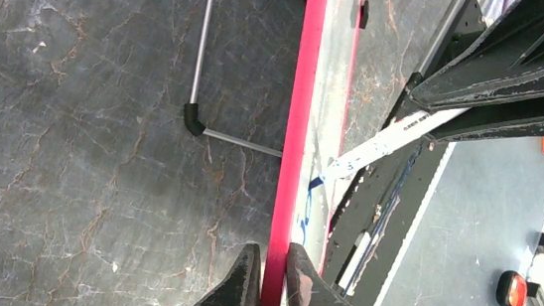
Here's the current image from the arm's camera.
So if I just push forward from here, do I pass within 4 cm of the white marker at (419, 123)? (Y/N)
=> N
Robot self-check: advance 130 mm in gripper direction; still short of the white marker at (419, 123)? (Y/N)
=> N
